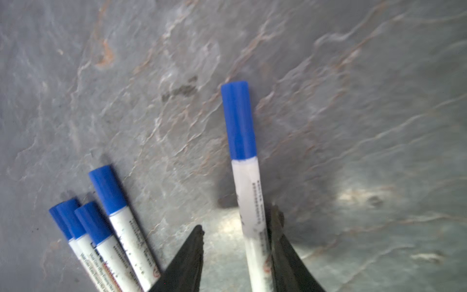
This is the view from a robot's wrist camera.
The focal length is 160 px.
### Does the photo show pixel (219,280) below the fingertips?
yes

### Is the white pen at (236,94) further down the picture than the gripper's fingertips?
no

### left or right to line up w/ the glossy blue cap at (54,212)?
left

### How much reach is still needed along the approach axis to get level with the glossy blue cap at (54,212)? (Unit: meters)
0.051 m

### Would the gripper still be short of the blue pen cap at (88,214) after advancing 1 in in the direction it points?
yes

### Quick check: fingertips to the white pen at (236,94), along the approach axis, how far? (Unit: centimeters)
1.5 cm

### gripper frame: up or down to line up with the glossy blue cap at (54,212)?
down

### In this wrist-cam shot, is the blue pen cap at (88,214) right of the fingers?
no

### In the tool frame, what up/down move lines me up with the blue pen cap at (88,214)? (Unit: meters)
0.030 m down

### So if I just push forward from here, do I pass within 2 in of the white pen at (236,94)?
no

